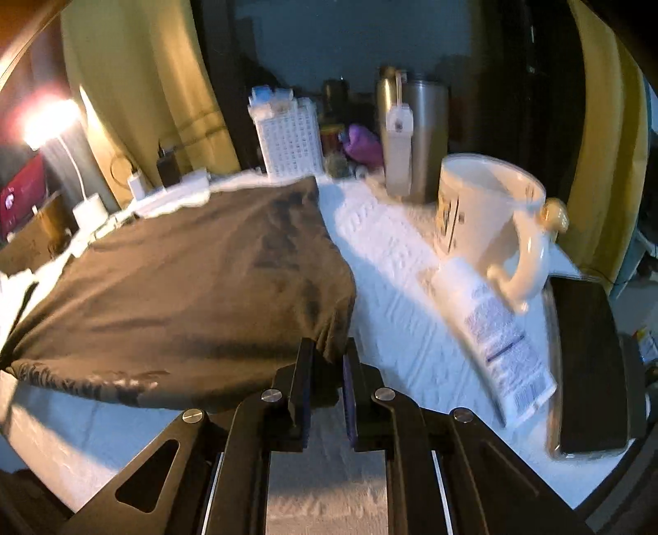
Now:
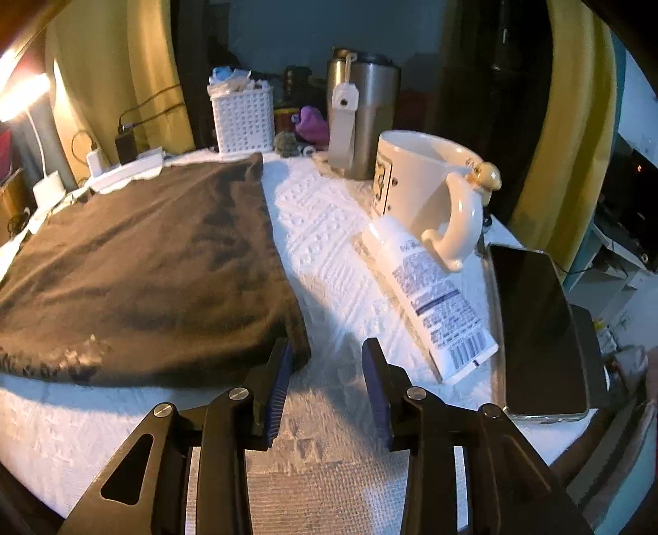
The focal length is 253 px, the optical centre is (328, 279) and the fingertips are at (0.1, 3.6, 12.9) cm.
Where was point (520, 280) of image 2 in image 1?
[579, 314]
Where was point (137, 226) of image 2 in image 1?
[193, 255]
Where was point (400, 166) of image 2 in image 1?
[466, 202]
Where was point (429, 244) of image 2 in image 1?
[495, 284]
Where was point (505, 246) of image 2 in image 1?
[563, 276]
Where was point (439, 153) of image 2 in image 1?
[501, 183]
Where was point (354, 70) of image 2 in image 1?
[405, 91]
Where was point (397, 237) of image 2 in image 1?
[468, 282]
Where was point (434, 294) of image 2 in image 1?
[503, 342]
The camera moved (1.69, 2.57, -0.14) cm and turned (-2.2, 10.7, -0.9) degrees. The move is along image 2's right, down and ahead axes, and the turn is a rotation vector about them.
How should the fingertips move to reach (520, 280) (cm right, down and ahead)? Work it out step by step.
Match in image 1: (579, 314)
Lens distortion: too large to triangulate
Estimated depth: about 16.9 cm
Right of the camera: about 16.3 cm
Down from the camera: about 0.1 cm
Offset = (right, down, depth) - fingertips = (16.3, 0.1, 16.9) - (0.1, 3.6, 12.9) = (16.2, -3.5, 4.0) cm
Between the fingers? no
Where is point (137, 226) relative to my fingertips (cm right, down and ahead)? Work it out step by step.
Match in image 1: (193, 255)
Lens distortion: too large to triangulate
Estimated depth: about 22.3 cm
Right of the camera: about -21.8 cm
Down from the camera: about -6.1 cm
Offset = (right, down, depth) - fingertips = (-21.8, -6.1, 22.3) - (0.1, 3.6, 12.9) = (-21.9, -9.7, 9.4) cm
Between the fingers? no
